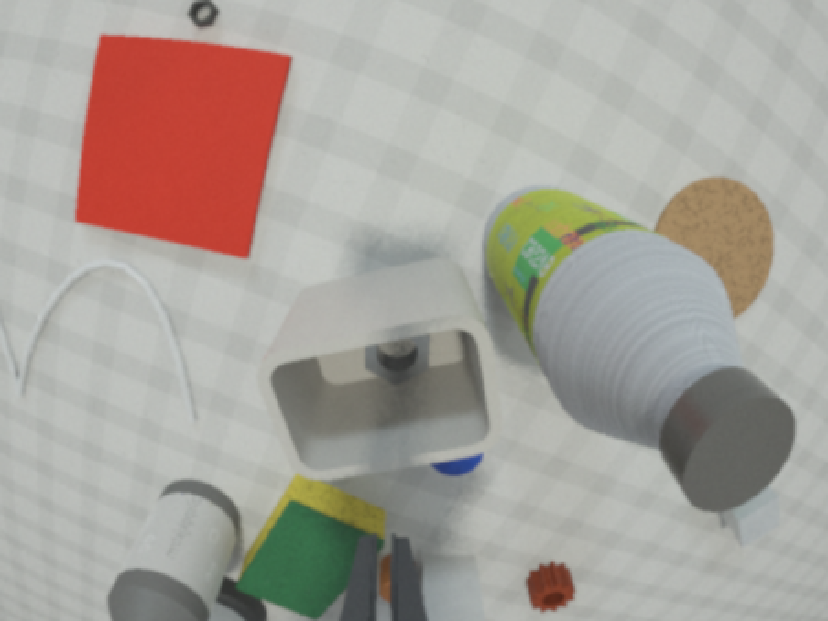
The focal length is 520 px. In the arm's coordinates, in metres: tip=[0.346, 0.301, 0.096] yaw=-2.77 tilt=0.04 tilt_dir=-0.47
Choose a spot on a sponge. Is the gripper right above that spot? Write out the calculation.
Sponge: at (308, 546)
Spot straight below the gripper: (391, 333)
Error right in the picture ≈ -0.050 m
Error up in the picture ≈ -0.136 m
Picture right, in the arm's axes = (cos(yaw), sin(yaw)) = (cos(-2.77), sin(-2.77)) = (-0.932, -0.363)
Picture up, in the arm's axes = (-sin(yaw), cos(yaw)) = (0.363, -0.932)
Move = error right · picture right + error up · picture up = -0.050 · (-0.932, -0.363) + (-0.136) · (0.363, -0.932) = (-0.003, 0.145) m
Goal = tip + move = (0.346, 0.301) + (-0.003, 0.145) = (0.343, 0.446) m
Length of the move = √((-0.003)² + 0.145²) = 0.145 m
Lined up (within 0.02 m)? 0.145 ≥ 0.02, so no
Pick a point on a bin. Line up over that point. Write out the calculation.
Bin: at (367, 409)
Spot straight below the gripper: (391, 333)
Error right in the picture ≈ -0.011 m
Error up in the picture ≈ -0.034 m
Picture right, in the arm's axes = (cos(yaw), sin(yaw)) = (cos(-2.77), sin(-2.77)) = (-0.932, -0.363)
Picture up, in the arm's axes = (-sin(yaw), cos(yaw)) = (0.363, -0.932)
Move = error right · picture right + error up · picture up = -0.011 · (-0.932, -0.363) + (-0.034) · (0.363, -0.932) = (-0.002, 0.036) m
Goal = tip + move = (0.346, 0.301) + (-0.002, 0.036) = (0.344, 0.337) m
Length of the move = √((-0.002)² + 0.036²) = 0.036 m
Lined up already (within 0.02 m)? 0.036 ≥ 0.02, so no
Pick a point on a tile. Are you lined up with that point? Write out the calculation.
Tile: at (180, 140)
Spot straight below the gripper: (391, 333)
Error right in the picture ≈ -0.102 m
Error up in the picture ≈ 0.098 m
Picture right, in the arm's axes = (cos(yaw), sin(yaw)) = (cos(-2.77), sin(-2.77)) = (-0.932, -0.363)
Picture up, in the arm's axes = (-sin(yaw), cos(yaw)) = (0.363, -0.932)
Move = error right · picture right + error up · picture up = -0.102 · (-0.932, -0.363) + 0.098 · (0.363, -0.932) = (0.131, -0.054) m
Goal = tip + move = (0.346, 0.301) + (0.131, -0.054) = (0.477, 0.247) m
Length of the move = √(0.131² + (-0.054)²) = 0.142 m
Lined up (within 0.02 m)? 0.142 ≥ 0.02, so no
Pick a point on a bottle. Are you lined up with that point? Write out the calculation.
Bottle: at (638, 341)
Spot straight below the gripper: (391, 333)
Error right in the picture ≈ 0.061 m
Error up in the picture ≈ 0.054 m
Picture right, in the arm's axes = (cos(yaw), sin(yaw)) = (cos(-2.77), sin(-2.77)) = (-0.932, -0.363)
Picture up, in the arm's axes = (-sin(yaw), cos(yaw)) = (0.363, -0.932)
Move = error right · picture right + error up · picture up = 0.061 · (-0.932, -0.363) + 0.054 · (0.363, -0.932) = (-0.037, -0.072) m
Goal = tip + move = (0.346, 0.301) + (-0.037, -0.072) = (0.309, 0.229) m
Length of the move = √((-0.037)² + (-0.072)²) = 0.081 m
Lined up (within 0.02 m)? 0.081 ≥ 0.02, so no
